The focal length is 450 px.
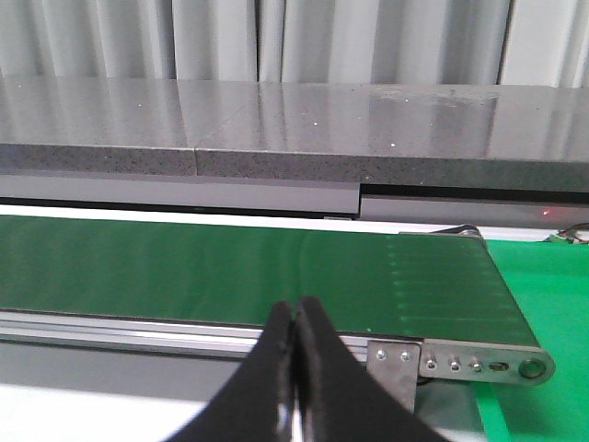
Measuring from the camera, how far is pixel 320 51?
1175mm

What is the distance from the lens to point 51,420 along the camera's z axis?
323 millimetres

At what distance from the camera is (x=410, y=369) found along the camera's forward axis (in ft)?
0.99

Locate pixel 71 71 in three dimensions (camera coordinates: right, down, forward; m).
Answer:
(-0.611, -0.385, 1.269)

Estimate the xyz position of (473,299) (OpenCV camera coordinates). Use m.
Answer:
(0.134, 0.066, 0.336)

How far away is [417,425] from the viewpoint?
2.49 inches

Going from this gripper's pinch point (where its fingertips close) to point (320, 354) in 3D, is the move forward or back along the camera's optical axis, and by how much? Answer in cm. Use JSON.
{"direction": "back", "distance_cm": 3.1}

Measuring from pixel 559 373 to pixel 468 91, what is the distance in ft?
2.59

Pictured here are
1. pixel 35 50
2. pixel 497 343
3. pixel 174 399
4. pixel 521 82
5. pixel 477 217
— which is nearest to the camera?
pixel 497 343

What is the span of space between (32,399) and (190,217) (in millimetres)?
318

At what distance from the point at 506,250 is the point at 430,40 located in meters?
0.78

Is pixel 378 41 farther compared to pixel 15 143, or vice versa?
pixel 378 41

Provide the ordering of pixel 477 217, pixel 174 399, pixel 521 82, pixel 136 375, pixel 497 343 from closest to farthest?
1. pixel 497 343
2. pixel 174 399
3. pixel 136 375
4. pixel 477 217
5. pixel 521 82

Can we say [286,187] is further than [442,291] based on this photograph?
Yes

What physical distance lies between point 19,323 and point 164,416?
12.3cm

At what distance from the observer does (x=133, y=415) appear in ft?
1.08

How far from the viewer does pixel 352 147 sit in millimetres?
606

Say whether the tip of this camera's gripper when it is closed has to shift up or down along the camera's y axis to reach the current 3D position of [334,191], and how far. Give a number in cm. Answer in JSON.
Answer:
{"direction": "up", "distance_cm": 5.7}

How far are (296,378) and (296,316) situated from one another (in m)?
0.02

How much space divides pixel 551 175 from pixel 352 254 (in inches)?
12.41

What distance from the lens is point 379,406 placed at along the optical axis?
68mm

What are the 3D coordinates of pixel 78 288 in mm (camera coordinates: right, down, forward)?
(-163, 60, 350)

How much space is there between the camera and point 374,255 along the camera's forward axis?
396mm

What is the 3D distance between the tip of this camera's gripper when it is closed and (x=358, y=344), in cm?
19.9

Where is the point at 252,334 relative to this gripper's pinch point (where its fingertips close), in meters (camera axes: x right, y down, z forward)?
(-0.029, 0.053, 0.192)

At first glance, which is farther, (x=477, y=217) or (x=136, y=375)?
(x=477, y=217)

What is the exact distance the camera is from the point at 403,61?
1.17m
